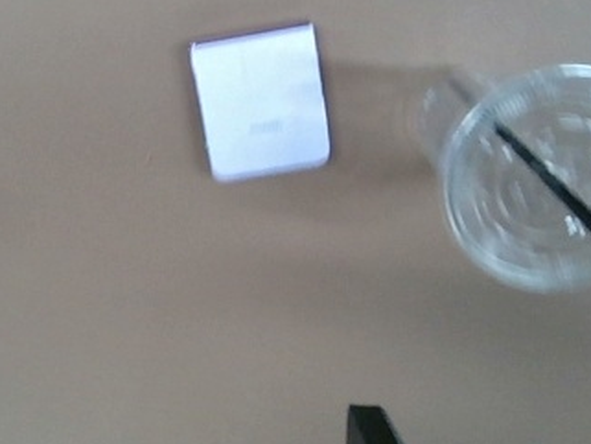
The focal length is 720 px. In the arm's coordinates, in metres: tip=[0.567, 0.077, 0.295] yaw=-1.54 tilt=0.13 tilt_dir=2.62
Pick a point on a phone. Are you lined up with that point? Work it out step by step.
Phone: at (260, 100)
Where the gripper would land: (203, 148)
Offset right in the picture ≈ 0.036 m
Offset up in the picture ≈ 0.033 m
Picture right, in the arm's axes = (cos(yaw), sin(yaw)) = (cos(-1.54), sin(-1.54)) = (0.031, -1.000)
Picture up, in the arm's axes = (-sin(yaw), cos(yaw)) = (1.000, 0.031)
Move = offset right · picture right + offset up · picture up = 0.036 · (0.031, -1.000) + 0.033 · (1.000, 0.031) = (0.034, -0.035) m
Target = tip + move = (0.567, 0.077) + (0.034, -0.035) = (0.601, 0.042) m
Distance to move = √(0.034² + (-0.035)²) = 0.049 m
Lined up (within 0.02 m)? 0.049 ≥ 0.02, so no
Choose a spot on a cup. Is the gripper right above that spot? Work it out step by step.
Cup: at (560, 177)
Where the gripper would land: (203, 148)
Offset right in the picture ≈ 0.163 m
Offset up in the picture ≈ 0.017 m, after correcting for the viewing angle (in raw pixels, the point is below the landing spot)
Picture right, in the arm's axes = (cos(yaw), sin(yaw)) = (cos(-1.54), sin(-1.54)) = (0.031, -1.000)
Picture up, in the arm's axes = (-sin(yaw), cos(yaw)) = (1.000, 0.031)
Move = offset right · picture right + offset up · picture up = 0.163 · (0.031, -1.000) + 0.017 · (1.000, 0.031) = (0.022, -0.162) m
Target = tip + move = (0.567, 0.077) + (0.022, -0.162) = (0.589, -0.085) m
Distance to move = √(0.022² + (-0.162)²) = 0.163 m
Lined up (within 0.02 m)? 0.163 ≥ 0.02, so no
